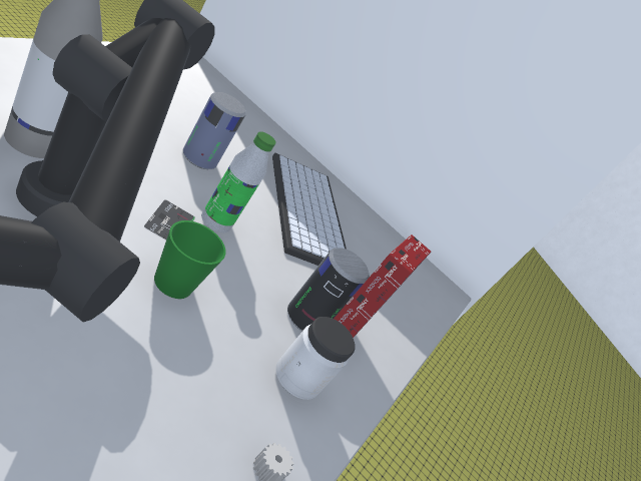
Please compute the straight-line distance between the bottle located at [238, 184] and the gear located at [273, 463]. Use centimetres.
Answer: 40.2 cm
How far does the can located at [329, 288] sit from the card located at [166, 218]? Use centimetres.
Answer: 26.4 cm
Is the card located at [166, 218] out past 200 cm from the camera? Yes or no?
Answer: No
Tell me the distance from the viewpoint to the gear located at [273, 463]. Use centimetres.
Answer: 61.4 cm
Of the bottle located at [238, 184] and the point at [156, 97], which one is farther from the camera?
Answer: The bottle located at [238, 184]
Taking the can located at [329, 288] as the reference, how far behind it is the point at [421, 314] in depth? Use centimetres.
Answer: 26.7 cm
